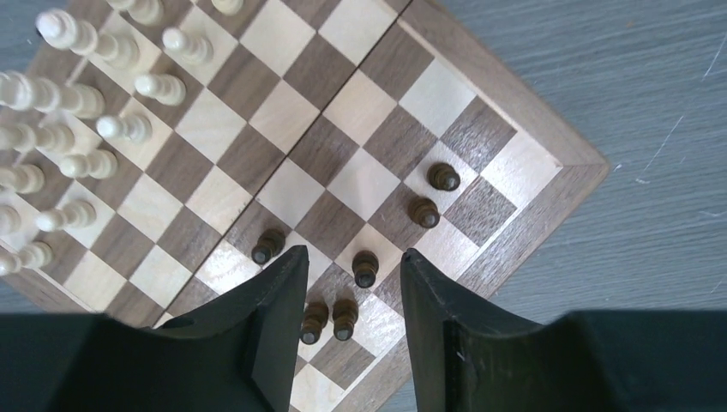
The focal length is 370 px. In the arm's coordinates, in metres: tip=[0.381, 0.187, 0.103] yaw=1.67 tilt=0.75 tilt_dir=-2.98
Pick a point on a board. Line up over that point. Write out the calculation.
Board: at (501, 88)
Spot straight below the gripper: (359, 228)
Error right in the picture ≈ 0.076 m
Error up in the picture ≈ 0.077 m
Picture right, in the arm's axes = (cos(yaw), sin(yaw)) = (cos(1.67), sin(1.67)) = (-0.099, 0.995)
Picture up, in the arm's axes = (-sin(yaw), cos(yaw)) = (-0.995, -0.099)
Move = error right × picture right + error up × picture up = 0.076 × (-0.099, 0.995) + 0.077 × (-0.995, -0.099) = (-0.084, 0.068) m
Goal = tip + move = (0.381, 0.187) + (-0.084, 0.068) = (0.297, 0.255) m
Distance to move = √((-0.084)² + 0.068²) = 0.108 m
Lined up before moving (within 0.02 m)? 0.108 ≥ 0.02, so no
